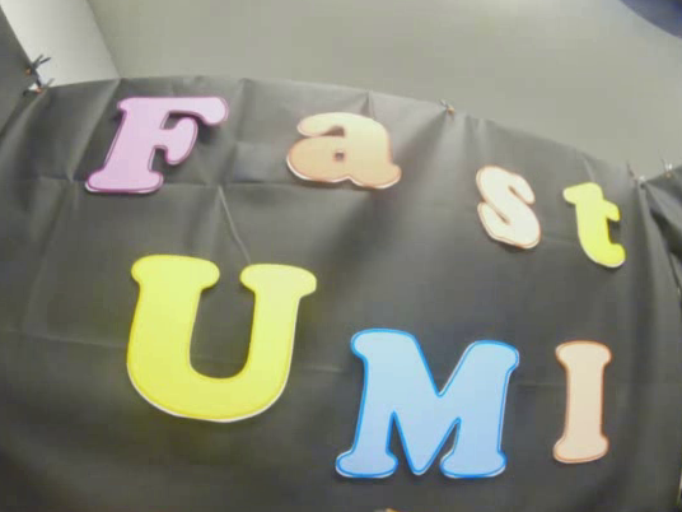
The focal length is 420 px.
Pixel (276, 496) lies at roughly 59.3 centimeters from the camera.
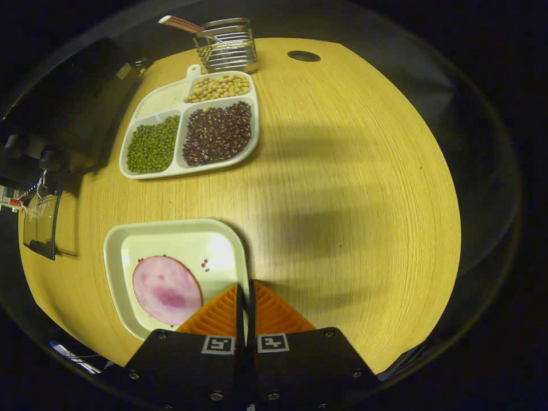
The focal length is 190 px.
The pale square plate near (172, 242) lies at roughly 13.6 centimeters from the camera.
